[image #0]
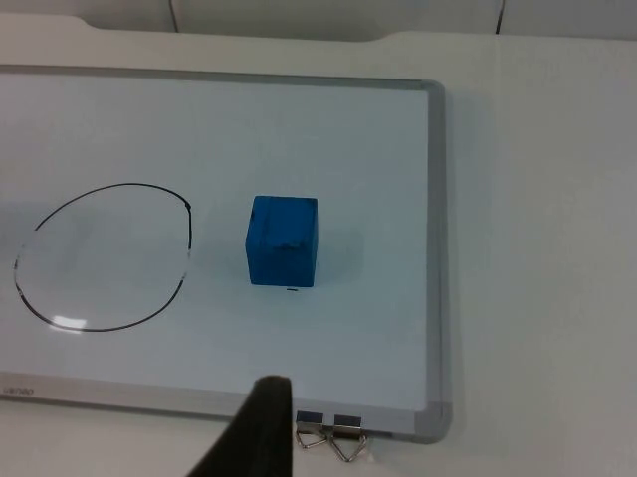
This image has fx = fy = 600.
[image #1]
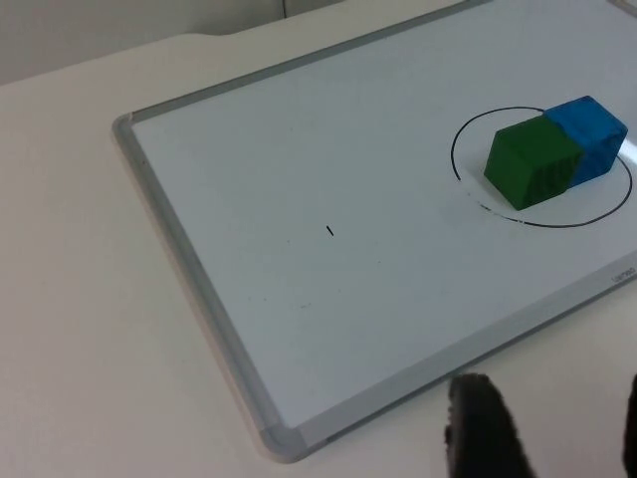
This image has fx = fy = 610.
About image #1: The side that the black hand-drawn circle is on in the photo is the right.
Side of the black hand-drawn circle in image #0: left.
